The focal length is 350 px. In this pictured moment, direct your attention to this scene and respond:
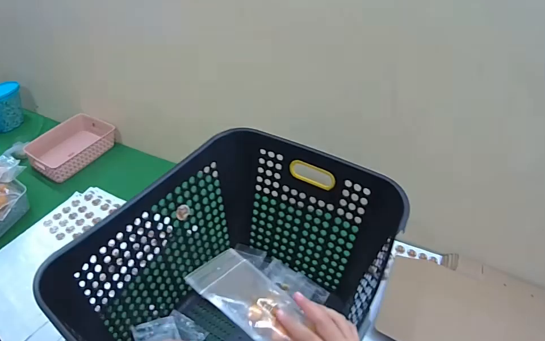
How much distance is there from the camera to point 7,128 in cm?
132.7

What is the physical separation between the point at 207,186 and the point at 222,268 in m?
0.43

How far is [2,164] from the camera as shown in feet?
3.02

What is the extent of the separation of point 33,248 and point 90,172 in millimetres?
408

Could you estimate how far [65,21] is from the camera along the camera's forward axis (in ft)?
4.65

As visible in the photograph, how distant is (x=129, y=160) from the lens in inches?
48.77

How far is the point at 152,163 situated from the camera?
1.24 metres

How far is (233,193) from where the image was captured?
0.83m

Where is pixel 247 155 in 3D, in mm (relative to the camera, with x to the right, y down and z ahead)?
(-55, -33, 788)

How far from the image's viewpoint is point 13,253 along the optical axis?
2.629ft

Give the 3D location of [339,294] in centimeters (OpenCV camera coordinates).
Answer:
(16.7, 30.1, 80.5)

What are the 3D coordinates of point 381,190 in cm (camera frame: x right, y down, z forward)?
(21.3, 3.8, 65.7)

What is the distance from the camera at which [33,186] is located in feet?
3.41

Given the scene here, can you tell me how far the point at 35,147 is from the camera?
112.8 centimetres
